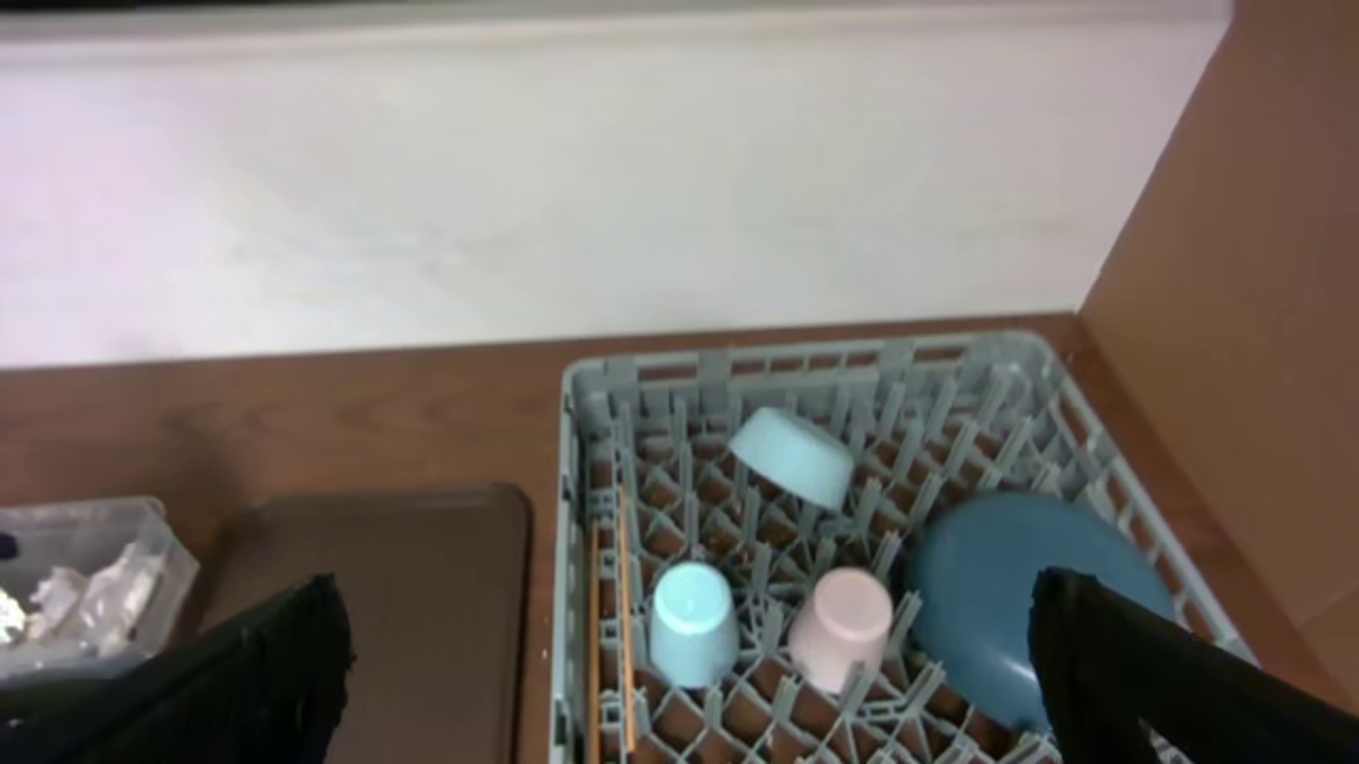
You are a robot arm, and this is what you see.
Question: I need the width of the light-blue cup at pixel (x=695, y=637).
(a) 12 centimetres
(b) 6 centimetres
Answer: (b)

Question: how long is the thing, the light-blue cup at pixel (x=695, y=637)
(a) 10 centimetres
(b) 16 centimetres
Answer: (a)

